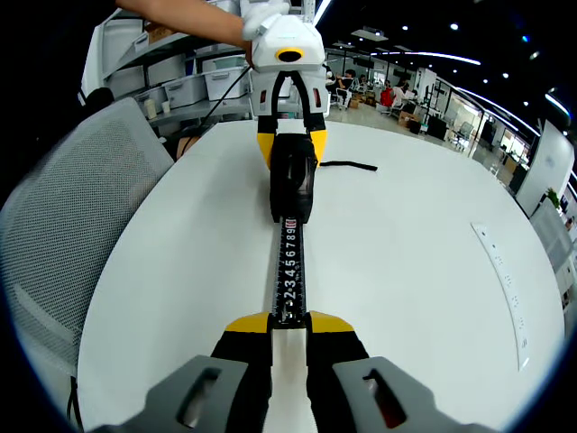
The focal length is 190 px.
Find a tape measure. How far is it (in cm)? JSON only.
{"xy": [289, 302], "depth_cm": 12.3}
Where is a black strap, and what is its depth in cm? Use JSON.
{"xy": [329, 162], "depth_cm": 31.2}
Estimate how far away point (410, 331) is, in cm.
12.9
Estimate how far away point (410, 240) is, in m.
0.205
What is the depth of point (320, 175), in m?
0.292
